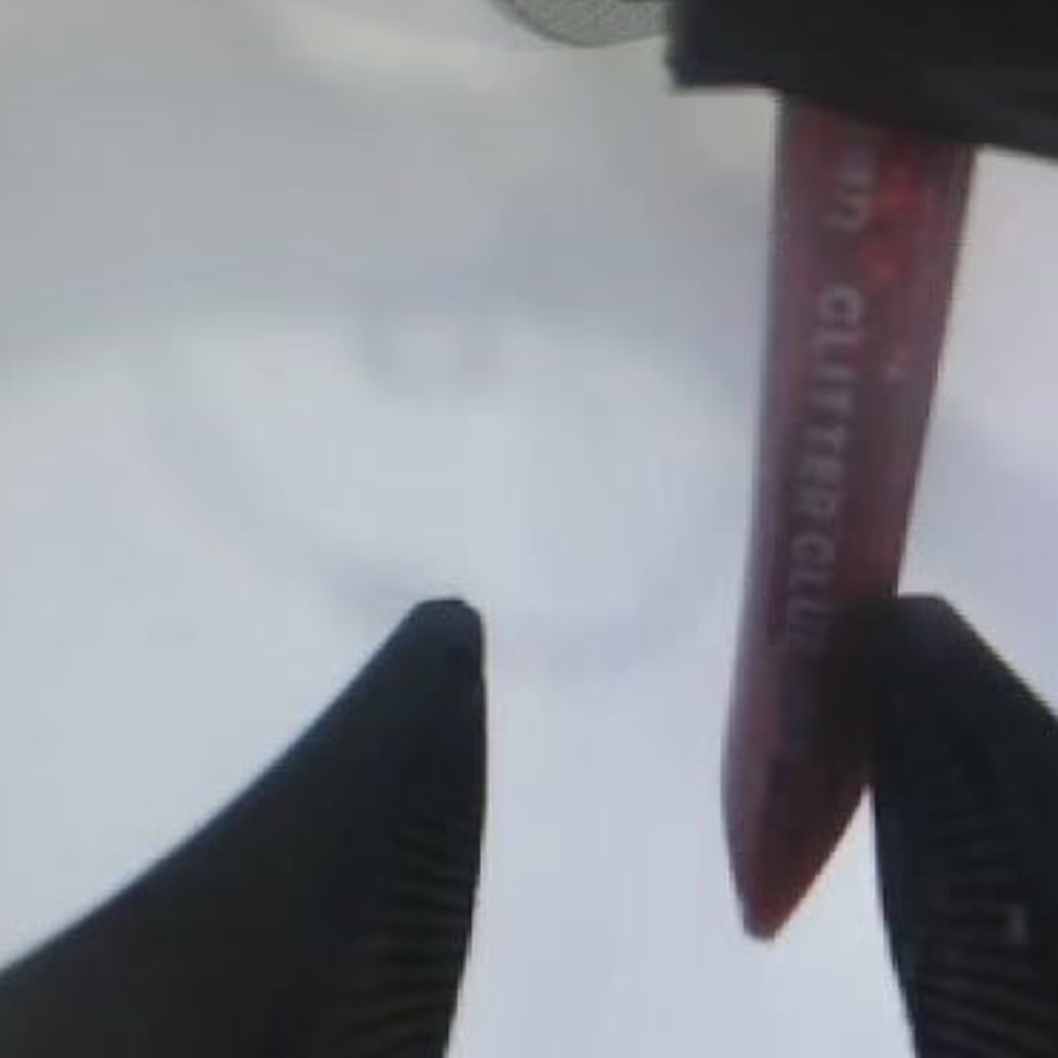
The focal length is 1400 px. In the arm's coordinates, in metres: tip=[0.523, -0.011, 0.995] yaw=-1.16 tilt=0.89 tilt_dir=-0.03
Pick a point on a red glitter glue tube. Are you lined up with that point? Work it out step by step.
Red glitter glue tube: pixel (839, 547)
Spot straight below the gripper: (158, 847)
Offset right in the picture ≈ 0.007 m
Offset up in the picture ≈ 0.010 m
Picture right, in the arm's axes = (cos(yaw), sin(yaw)) = (cos(-1.16), sin(-1.16)) = (0.399, -0.917)
Picture up, in the arm's axes = (-sin(yaw), cos(yaw)) = (0.917, 0.399)
Move = offset right * picture right + offset up * picture up = 0.007 * (0.399, -0.917) + 0.010 * (0.917, 0.399) = (0.012, -0.002) m
Target = tip + move = (0.523, -0.011) + (0.012, -0.002) = (0.535, -0.013) m
Distance to move = sqrt(0.012^2 + (-0.002)^2) = 0.012 m
Lined up (within 0.02 m)? 0.012 < 0.02, so yes
